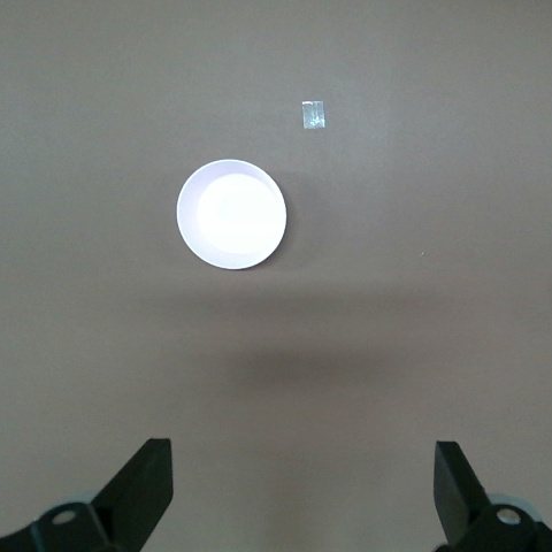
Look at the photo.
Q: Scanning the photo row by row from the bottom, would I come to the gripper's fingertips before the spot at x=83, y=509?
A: No.
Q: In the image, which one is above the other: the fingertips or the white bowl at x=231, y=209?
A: The white bowl at x=231, y=209 appears above the fingertips in the image.
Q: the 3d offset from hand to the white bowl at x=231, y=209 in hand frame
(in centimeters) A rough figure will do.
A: It's 11 cm left, 11 cm up and 38 cm forward.
